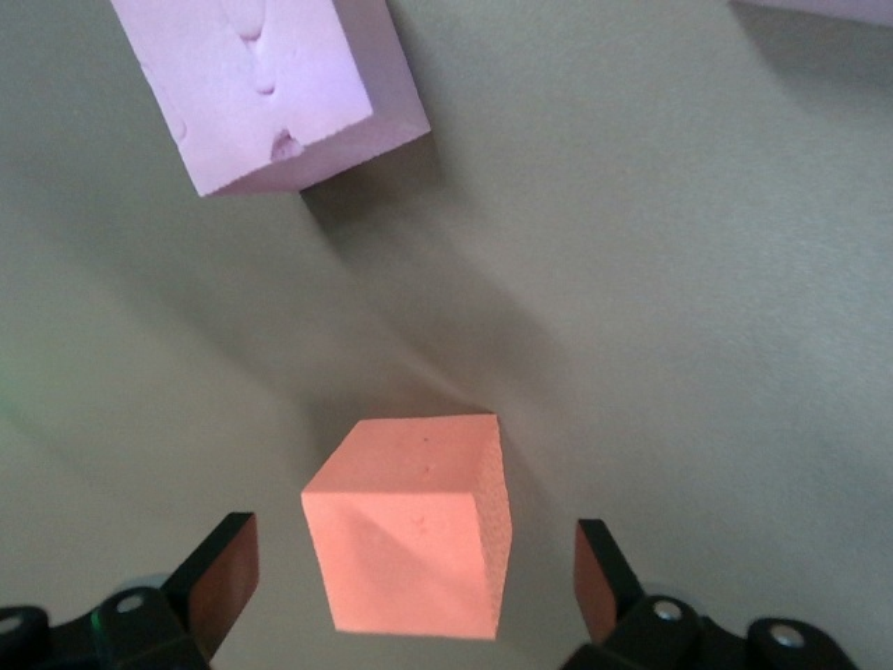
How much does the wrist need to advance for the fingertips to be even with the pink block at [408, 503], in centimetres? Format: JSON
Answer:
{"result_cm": 0.6}
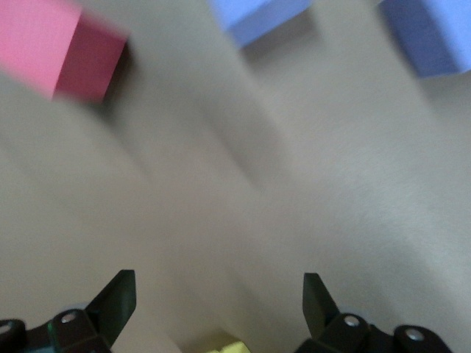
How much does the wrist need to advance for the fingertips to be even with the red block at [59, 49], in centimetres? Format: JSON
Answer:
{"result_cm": 3.6}
